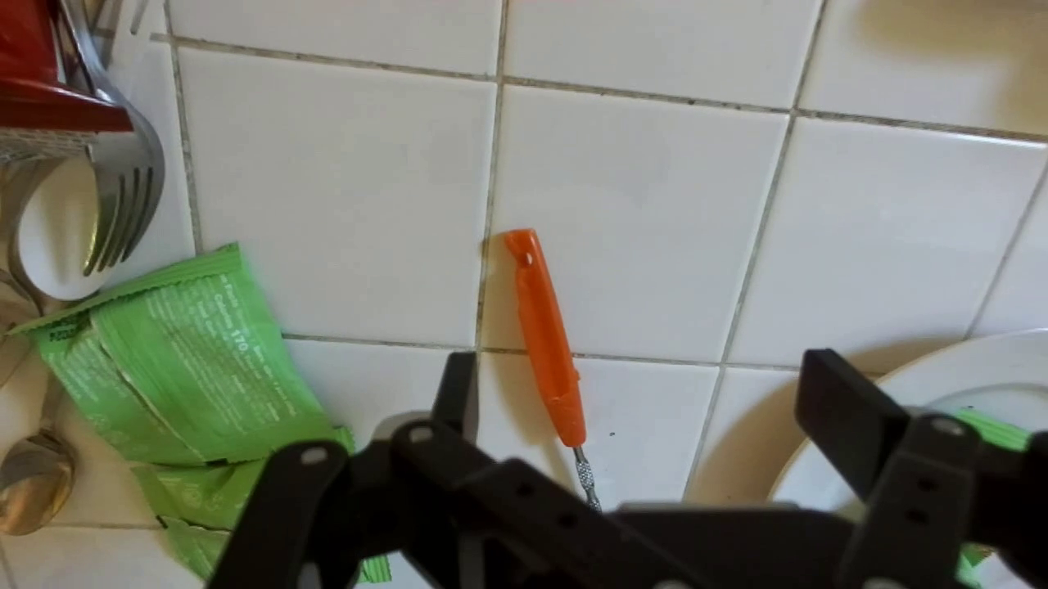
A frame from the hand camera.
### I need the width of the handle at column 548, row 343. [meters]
about 0.018 metres

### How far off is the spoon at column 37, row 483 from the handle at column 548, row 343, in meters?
about 0.242 metres

